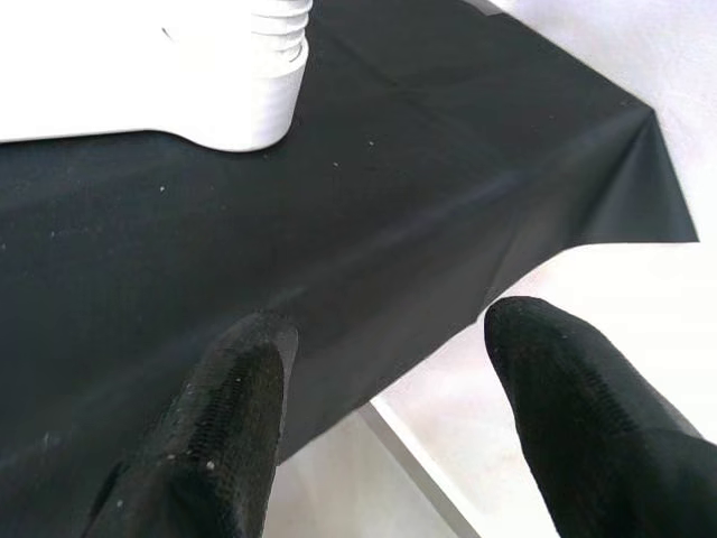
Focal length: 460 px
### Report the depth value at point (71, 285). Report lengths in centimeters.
Roughly 18.1 cm.

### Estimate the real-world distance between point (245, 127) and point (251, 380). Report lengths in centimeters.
Roughly 18.6 cm.

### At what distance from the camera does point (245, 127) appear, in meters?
Roughly 0.232 m.

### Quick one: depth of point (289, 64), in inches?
Roughly 8.4 in.

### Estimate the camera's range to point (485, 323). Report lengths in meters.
Roughly 0.105 m.

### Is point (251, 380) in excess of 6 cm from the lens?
Yes.

